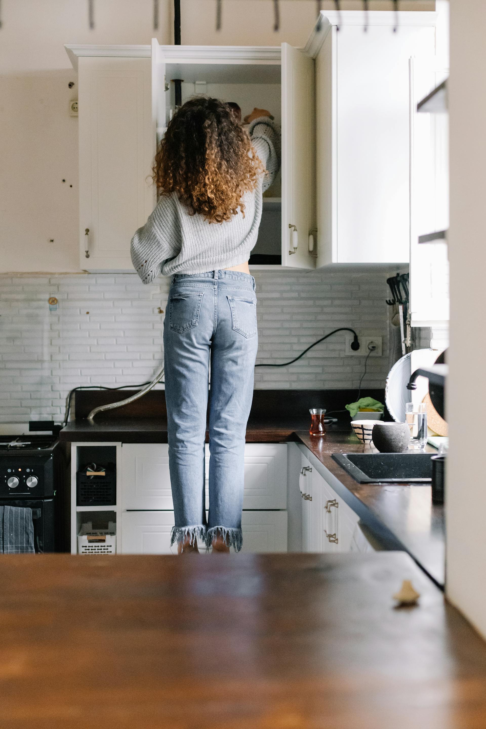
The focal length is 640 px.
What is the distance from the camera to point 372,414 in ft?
8.30

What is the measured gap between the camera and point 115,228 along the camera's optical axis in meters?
2.72

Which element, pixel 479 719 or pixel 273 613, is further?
pixel 273 613

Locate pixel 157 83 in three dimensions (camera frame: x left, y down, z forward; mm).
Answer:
(333, -1094, 2512)

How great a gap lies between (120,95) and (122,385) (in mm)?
1286

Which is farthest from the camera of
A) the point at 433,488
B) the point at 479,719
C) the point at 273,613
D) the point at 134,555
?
the point at 433,488

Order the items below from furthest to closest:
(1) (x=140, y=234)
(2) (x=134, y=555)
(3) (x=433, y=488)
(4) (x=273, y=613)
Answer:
(1) (x=140, y=234)
(3) (x=433, y=488)
(2) (x=134, y=555)
(4) (x=273, y=613)

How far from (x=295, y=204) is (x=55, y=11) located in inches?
60.9

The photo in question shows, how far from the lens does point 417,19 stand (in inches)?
92.4

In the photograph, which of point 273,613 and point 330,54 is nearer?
point 273,613

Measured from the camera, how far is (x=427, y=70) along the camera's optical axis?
6.53 ft

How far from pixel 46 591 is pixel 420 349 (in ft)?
6.24

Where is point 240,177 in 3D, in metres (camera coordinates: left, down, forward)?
(0.01, -0.63, 2.19)

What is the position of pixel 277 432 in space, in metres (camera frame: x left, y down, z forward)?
(-0.14, 0.27, 2.59)

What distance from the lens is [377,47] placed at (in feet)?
7.77

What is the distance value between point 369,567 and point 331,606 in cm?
13

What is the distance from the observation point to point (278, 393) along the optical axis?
121 inches

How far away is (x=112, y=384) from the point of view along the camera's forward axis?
3.08 meters

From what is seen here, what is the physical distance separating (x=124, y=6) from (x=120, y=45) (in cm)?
36

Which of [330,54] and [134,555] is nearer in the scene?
[134,555]

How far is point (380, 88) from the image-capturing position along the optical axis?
7.78 ft

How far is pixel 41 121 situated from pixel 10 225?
512 millimetres

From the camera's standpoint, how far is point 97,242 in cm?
272
